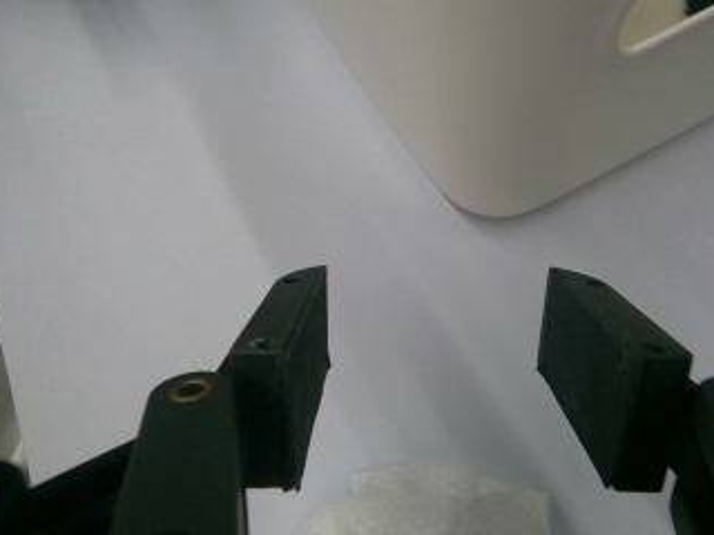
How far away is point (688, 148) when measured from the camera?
0.217 metres

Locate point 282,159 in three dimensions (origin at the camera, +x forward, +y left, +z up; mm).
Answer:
(262, 39, 58)

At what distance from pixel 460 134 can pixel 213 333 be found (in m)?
0.138

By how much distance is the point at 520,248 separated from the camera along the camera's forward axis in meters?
0.212

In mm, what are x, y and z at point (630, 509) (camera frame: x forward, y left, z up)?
(160, -94, -83)

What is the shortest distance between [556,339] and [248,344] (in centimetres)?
5.9

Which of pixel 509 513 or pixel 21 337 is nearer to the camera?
pixel 509 513

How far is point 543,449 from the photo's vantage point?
0.174 meters

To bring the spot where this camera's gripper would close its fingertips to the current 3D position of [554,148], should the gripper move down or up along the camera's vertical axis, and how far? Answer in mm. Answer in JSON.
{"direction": "up", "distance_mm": 50}

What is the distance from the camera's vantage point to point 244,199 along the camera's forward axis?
0.255 m

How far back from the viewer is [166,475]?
0.055 m

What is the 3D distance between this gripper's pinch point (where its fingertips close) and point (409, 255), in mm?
111

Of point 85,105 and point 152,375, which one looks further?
point 85,105

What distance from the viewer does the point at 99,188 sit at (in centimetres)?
28.0

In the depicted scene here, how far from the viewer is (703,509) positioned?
2.31 inches

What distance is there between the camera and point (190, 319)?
9.04 inches

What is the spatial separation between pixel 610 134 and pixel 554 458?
0.404 feet

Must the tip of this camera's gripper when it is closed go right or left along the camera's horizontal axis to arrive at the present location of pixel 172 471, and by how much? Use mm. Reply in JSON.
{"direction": "left", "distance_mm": 37}

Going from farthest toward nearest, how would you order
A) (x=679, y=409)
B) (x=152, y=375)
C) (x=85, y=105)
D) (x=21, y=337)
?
1. (x=85, y=105)
2. (x=21, y=337)
3. (x=152, y=375)
4. (x=679, y=409)

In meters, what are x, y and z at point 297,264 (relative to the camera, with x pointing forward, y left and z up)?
(0.231, 0.027, 0.002)

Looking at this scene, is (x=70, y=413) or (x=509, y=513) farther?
(x=70, y=413)

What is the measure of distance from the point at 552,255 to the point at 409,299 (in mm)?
66

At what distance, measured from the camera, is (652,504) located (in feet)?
0.521

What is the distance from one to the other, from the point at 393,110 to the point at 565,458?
0.168m

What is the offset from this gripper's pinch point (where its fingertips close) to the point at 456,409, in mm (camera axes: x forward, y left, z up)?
(76, -23, -49)

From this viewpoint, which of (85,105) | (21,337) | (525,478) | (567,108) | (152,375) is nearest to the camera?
(567,108)

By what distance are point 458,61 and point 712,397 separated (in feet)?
0.384
